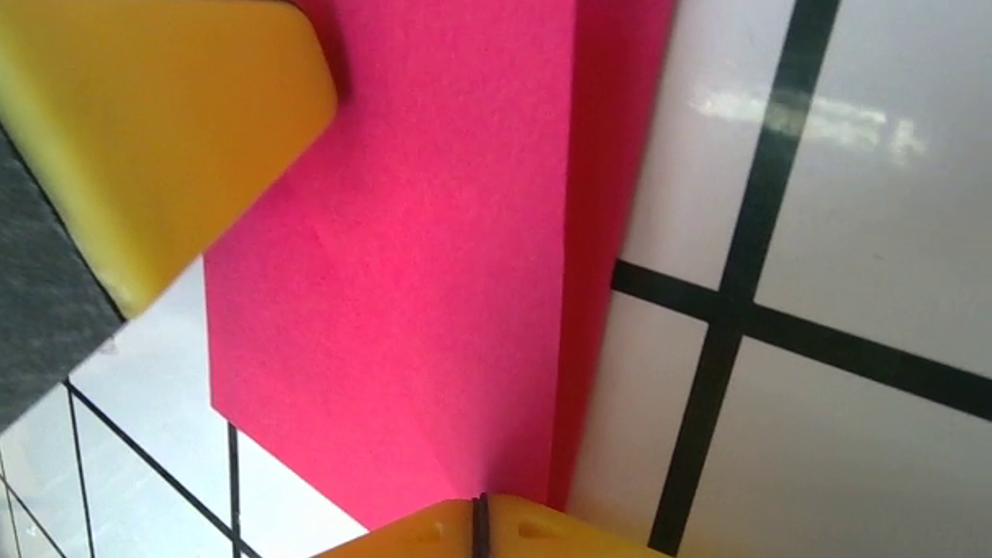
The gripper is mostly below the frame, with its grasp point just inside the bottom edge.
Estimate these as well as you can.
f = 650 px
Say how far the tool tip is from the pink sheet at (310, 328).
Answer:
Around 4.7 cm.
